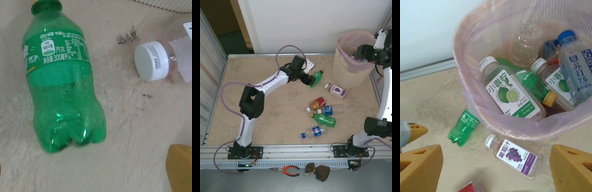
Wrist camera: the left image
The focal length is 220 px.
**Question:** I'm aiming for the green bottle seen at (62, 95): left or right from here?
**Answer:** left

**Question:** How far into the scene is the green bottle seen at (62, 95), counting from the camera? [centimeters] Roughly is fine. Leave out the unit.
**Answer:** 17

